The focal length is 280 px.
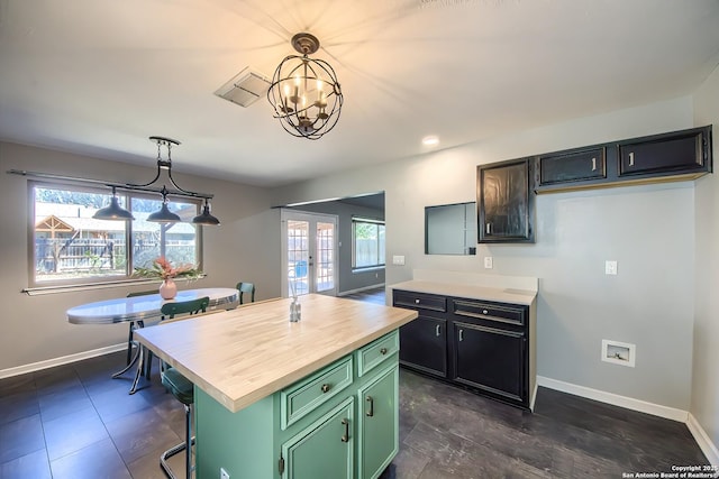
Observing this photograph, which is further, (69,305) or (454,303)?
(69,305)

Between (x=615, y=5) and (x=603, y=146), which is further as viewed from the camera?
(x=603, y=146)

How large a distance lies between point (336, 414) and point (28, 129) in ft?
12.7

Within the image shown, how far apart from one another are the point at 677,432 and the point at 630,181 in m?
1.88

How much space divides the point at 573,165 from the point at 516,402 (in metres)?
2.06

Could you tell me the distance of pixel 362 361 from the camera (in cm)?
141

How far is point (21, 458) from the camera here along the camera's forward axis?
183cm

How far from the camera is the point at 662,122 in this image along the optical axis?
2.21 metres

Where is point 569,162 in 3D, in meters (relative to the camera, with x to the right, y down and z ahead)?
(1.77, -0.66, 2.35)

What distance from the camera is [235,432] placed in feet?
3.78

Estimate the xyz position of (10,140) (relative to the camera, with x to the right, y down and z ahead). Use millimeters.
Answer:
(-3750, -1063, 2988)

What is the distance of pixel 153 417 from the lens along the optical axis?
2270mm

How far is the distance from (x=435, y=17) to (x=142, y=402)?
11.9 feet

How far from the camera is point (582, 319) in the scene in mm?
2531

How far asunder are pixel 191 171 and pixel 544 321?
4.97 metres

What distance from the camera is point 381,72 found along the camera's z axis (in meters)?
1.81

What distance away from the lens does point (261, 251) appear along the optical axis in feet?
17.8

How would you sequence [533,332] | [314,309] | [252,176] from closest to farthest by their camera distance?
1. [314,309]
2. [533,332]
3. [252,176]

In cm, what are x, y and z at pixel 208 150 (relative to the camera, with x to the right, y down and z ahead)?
(-180, -106, 331)

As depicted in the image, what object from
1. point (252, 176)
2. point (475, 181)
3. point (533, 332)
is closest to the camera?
point (533, 332)

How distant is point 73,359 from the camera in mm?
3342

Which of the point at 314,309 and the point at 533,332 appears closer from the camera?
the point at 314,309

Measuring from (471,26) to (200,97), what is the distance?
1.90 metres
